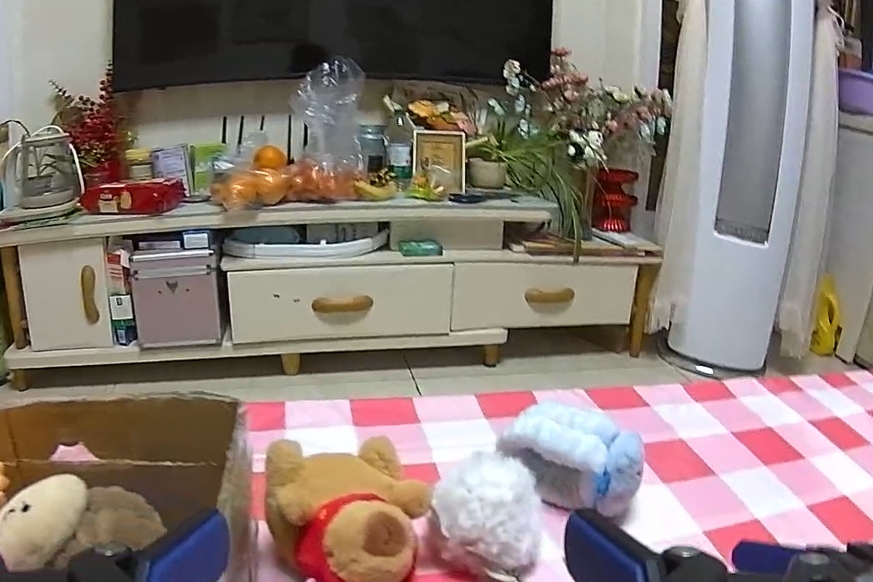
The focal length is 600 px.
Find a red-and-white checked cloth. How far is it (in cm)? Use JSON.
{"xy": [762, 447], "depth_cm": 43.9}
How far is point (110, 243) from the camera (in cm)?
121.2
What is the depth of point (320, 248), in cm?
132.0
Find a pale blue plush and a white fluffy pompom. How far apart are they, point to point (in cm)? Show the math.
Pale blue plush: at (575, 451), depth ≈ 34.5 cm
White fluffy pompom: at (486, 512), depth ≈ 30.0 cm
Offset in the image plane ≈ 6.5 cm
Depth offset = 34.5 − 30.0 = 4.5 cm
Straight-line distance = √(offset in the image plane² + depth offset²) = √(6.5² + 4.5²) = 7.9 cm
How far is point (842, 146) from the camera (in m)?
1.503
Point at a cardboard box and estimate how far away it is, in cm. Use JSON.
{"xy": [98, 432], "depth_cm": 28.4}
